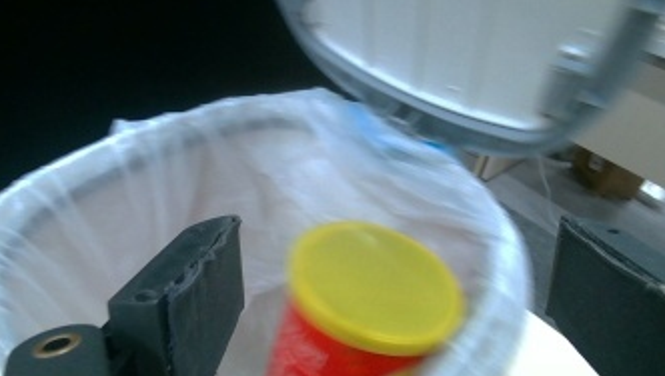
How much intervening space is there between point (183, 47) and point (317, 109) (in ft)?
2.52

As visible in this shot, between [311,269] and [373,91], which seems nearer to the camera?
[311,269]

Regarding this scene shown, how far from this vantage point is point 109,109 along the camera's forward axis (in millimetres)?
914

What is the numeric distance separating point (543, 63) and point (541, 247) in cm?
145.1

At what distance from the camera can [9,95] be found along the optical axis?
2.641 ft

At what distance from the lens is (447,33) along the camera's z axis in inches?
8.47

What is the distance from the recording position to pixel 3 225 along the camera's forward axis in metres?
0.17

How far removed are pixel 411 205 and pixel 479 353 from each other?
0.318 feet

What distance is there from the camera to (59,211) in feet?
0.64

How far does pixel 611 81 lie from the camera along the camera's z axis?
6.76 inches

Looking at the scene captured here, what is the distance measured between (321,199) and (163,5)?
2.489 feet

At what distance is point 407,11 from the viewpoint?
0.23 meters

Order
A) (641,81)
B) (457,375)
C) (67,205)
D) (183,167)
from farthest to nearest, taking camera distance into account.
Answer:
(641,81)
(183,167)
(67,205)
(457,375)

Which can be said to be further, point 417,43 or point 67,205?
point 417,43

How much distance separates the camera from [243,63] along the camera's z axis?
1.04 meters

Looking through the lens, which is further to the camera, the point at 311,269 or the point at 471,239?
the point at 471,239

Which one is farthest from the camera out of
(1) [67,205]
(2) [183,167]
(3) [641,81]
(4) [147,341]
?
(3) [641,81]

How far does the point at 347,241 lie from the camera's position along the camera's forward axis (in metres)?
0.19

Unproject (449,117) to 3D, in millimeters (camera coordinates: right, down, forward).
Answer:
(62, -37, 229)

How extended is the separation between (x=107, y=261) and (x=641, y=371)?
0.773ft

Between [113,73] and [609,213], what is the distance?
1.75 metres

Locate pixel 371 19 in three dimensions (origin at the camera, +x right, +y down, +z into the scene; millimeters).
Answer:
(22, -93, 242)

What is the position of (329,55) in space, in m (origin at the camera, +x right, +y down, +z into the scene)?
(-0.001, -0.080, 0.265)
